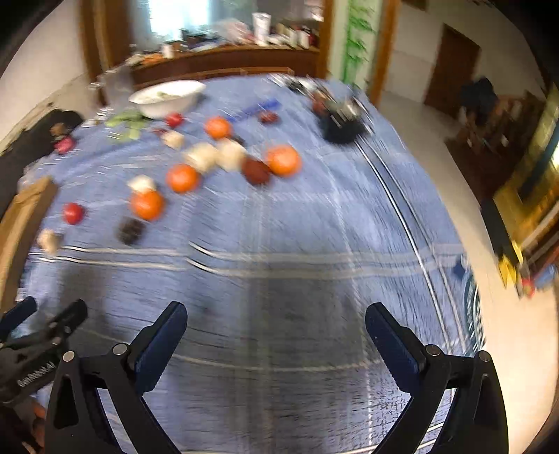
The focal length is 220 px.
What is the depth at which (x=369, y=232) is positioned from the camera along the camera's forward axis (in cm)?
18.4

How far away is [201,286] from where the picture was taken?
157 mm

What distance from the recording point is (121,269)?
0.532ft

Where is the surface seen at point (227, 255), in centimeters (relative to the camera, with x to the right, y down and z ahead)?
(-4.0, 1.2, 17.4)

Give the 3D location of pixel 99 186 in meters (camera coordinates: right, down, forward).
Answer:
(-0.260, -0.080, 0.227)

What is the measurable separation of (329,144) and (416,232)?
162 millimetres

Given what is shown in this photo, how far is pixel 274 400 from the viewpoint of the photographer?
0.367 feet

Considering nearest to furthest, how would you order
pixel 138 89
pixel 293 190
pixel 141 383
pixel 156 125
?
1. pixel 141 383
2. pixel 293 190
3. pixel 156 125
4. pixel 138 89

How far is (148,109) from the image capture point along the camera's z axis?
29.5cm

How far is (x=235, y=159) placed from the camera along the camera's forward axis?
0.742ft

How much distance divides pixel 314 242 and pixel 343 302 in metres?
0.057

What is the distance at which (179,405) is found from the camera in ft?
0.340

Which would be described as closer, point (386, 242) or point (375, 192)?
point (386, 242)

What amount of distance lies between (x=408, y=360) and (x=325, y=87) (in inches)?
22.41

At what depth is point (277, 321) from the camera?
0.473ft

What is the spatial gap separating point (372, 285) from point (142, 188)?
23.9 centimetres

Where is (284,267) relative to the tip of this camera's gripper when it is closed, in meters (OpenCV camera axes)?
(0.006, -0.016, 0.039)

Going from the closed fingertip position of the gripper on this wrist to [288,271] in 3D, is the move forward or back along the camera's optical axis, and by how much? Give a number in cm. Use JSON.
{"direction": "forward", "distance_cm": 3.6}

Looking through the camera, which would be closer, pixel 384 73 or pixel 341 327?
pixel 341 327

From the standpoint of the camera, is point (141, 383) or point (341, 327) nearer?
point (141, 383)

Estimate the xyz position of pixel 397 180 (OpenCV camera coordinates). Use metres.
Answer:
(0.140, -0.070, 0.214)

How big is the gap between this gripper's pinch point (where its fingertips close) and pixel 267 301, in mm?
26

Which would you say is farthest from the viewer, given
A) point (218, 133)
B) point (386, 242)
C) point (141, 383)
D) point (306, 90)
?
point (306, 90)

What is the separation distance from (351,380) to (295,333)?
0.054 metres

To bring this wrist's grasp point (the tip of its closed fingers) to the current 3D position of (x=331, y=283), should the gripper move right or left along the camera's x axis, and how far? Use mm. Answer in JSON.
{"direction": "right", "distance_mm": 41}

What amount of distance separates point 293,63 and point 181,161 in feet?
2.532

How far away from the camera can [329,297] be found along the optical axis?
153 mm
